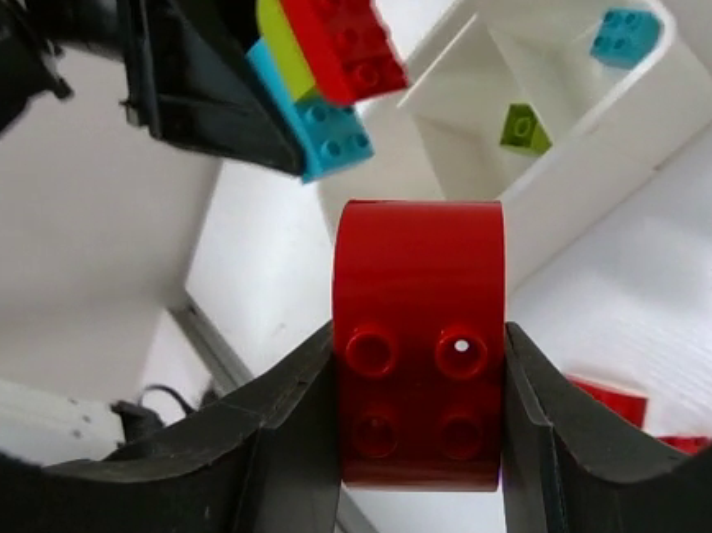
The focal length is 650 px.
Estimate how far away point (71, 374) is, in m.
0.847
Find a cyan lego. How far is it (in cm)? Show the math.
Pixel: (629, 33)
Edges: (614, 66), (638, 11)
Apparent span = sqrt((638 - 614)^2 + (66 - 11)^2) = 60 px
True span: about 3.5 cm
Depth = focal length * true span / apparent span = 650 * 3.5 / 60 = 37.9 cm
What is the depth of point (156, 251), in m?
0.857
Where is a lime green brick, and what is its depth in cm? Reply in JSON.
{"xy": [273, 22], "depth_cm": 26.2}
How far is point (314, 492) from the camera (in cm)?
10.5
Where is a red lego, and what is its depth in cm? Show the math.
Pixel: (419, 271)
Edges: (419, 202), (419, 487)
Apparent span = 487 - 202 = 285 px
True span: about 5.7 cm
Depth = focal length * true span / apparent span = 650 * 5.7 / 285 = 13.0 cm
